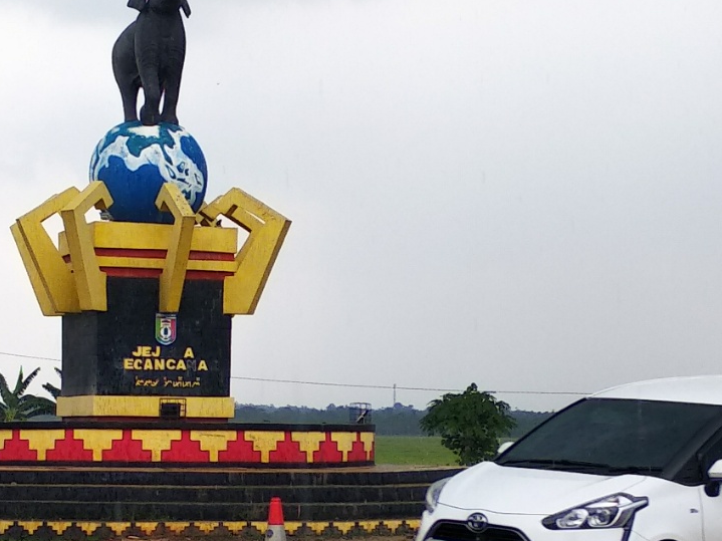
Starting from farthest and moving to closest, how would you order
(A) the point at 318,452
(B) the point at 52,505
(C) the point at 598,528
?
1. (A) the point at 318,452
2. (B) the point at 52,505
3. (C) the point at 598,528

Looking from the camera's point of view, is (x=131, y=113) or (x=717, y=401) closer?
(x=717, y=401)

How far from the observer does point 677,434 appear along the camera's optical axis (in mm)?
10839

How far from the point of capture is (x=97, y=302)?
87.5ft

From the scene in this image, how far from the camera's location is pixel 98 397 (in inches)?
1054

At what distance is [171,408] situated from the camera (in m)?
27.1

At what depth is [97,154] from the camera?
2830cm

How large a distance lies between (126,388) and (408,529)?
22.7 ft

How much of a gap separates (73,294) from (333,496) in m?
7.17

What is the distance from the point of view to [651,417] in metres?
11.2

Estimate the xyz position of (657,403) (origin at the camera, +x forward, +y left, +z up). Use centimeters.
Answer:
(1131, -206, -93)

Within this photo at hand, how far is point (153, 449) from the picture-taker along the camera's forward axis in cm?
2444

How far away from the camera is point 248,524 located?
21.2 m

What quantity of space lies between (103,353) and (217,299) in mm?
2229

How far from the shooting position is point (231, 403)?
1091 inches

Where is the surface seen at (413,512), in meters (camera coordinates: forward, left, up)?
(23.24, -0.75, -3.47)

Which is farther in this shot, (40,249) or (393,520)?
(40,249)

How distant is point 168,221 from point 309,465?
198 inches

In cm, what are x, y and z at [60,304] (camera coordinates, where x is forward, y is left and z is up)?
(2781, 518, -59)

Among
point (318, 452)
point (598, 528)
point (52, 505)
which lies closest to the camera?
point (598, 528)

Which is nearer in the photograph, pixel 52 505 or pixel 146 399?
pixel 52 505

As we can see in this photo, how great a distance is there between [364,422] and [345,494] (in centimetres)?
448

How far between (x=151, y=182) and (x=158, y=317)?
7.67 ft
